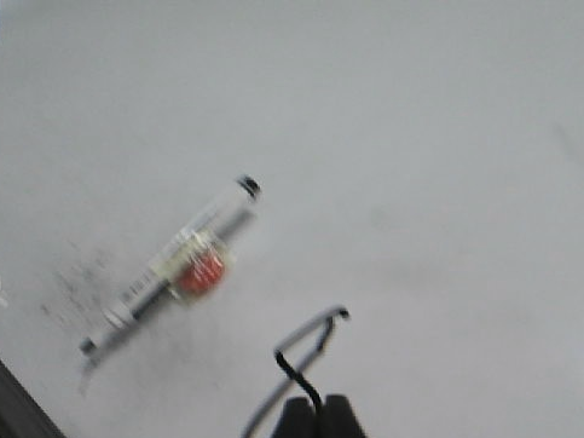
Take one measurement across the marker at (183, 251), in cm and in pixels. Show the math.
Real span ≈ 14.6 cm
Opposite edges: (79, 347), (257, 185)
Span in pixels = √((257 − 79)² + (347 − 185)²) = 241 px
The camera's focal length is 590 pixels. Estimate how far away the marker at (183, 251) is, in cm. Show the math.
Depth = focal length × real span / span in pixels = 590 × 14.6 / 241 = 35.7 cm
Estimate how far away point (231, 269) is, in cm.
35.4
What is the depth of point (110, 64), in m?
0.544
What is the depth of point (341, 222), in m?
0.349
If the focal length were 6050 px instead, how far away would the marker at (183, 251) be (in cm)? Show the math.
Depth = focal length × real span / span in pixels = 6050 × 14.6 / 241 = 366.5 cm
